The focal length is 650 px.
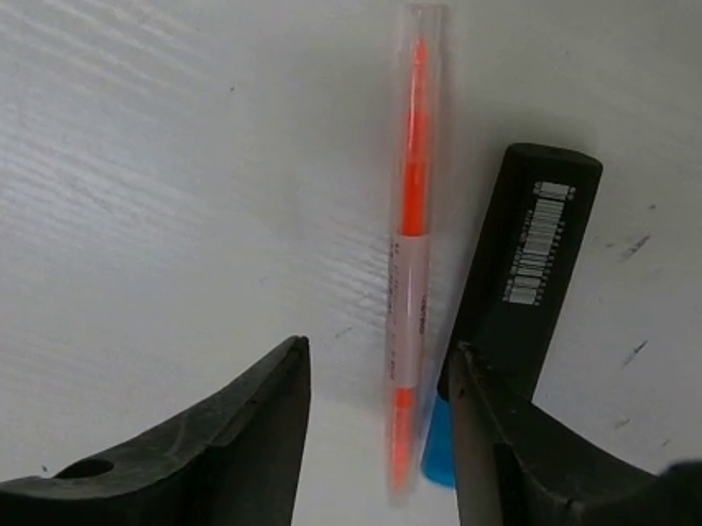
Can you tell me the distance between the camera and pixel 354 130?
0.152m

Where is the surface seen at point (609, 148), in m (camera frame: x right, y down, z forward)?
(0.063, -0.028, 0.154)

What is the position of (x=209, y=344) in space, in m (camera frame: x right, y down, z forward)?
(-0.039, 0.023, 0.183)

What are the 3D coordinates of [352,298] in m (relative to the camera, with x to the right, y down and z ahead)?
(0.001, 0.010, 0.176)

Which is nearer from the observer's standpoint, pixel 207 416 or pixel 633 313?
pixel 207 416

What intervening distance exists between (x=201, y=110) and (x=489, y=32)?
67 millimetres

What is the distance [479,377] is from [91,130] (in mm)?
104

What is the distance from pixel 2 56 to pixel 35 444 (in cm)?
11.7

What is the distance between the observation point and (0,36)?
0.143 m

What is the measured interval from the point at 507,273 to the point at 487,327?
16 mm

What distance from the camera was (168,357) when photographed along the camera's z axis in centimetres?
18.6

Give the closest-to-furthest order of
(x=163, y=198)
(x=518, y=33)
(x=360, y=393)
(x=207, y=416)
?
(x=207, y=416) < (x=518, y=33) < (x=163, y=198) < (x=360, y=393)

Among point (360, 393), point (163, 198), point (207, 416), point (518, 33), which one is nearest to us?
point (207, 416)

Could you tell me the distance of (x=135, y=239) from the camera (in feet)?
0.547

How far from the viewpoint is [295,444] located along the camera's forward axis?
0.127m

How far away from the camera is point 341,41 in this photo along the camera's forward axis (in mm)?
142

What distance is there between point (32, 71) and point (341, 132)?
0.225 feet

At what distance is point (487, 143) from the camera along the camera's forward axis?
6.04 inches

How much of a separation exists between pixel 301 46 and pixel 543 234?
0.231 feet

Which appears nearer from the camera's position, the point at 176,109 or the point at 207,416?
the point at 207,416

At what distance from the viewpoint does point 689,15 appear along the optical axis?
13.8 cm

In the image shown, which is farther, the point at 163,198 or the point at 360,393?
the point at 360,393

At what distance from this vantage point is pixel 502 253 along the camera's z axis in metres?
0.156
